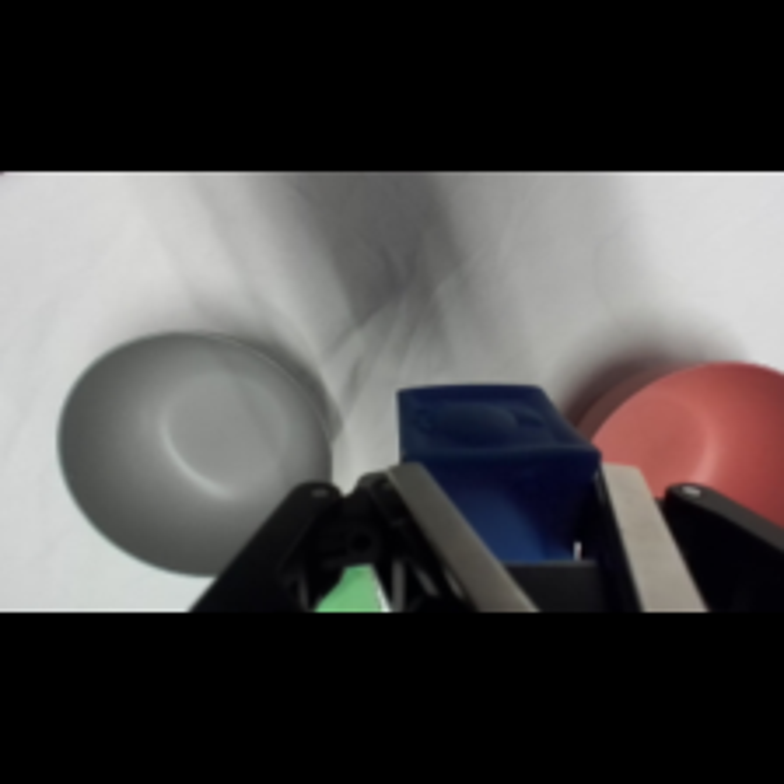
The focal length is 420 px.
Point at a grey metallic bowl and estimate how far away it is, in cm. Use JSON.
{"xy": [176, 449], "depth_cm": 33.6}
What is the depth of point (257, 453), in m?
0.340
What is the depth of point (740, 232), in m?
0.301
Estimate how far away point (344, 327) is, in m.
0.314
